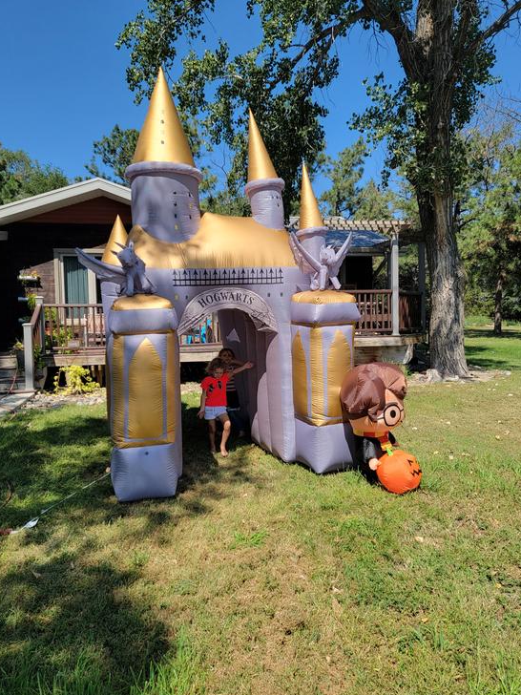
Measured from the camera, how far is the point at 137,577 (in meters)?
3.27

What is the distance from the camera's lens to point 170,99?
16.3 ft

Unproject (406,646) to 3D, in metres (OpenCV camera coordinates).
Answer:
(0.84, 1.73, 2.62)

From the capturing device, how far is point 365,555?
137 inches

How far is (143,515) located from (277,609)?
1.73m

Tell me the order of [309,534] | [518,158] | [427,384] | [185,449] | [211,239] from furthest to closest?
1. [518,158]
2. [427,384]
3. [185,449]
4. [211,239]
5. [309,534]

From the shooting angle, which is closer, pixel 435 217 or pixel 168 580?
pixel 168 580

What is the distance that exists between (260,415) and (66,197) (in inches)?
353

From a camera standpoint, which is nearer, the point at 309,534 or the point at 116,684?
the point at 116,684

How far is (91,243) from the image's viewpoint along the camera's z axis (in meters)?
12.6

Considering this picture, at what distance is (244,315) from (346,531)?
10.7ft

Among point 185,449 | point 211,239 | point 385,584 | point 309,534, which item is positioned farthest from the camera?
point 185,449

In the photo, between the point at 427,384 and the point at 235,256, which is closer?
the point at 235,256

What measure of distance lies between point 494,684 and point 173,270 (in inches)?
162

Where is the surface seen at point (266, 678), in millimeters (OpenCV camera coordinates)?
(33, 1755, 2407)

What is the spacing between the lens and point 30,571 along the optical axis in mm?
3308

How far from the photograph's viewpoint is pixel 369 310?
40.4ft

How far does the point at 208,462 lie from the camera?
5656mm

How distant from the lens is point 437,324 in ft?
37.6

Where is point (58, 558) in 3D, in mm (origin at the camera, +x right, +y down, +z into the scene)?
(-1560, 1630, 3481)

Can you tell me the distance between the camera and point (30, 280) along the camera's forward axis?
12.2m

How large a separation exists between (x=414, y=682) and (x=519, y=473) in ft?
10.8

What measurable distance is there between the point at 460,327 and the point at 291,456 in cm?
776
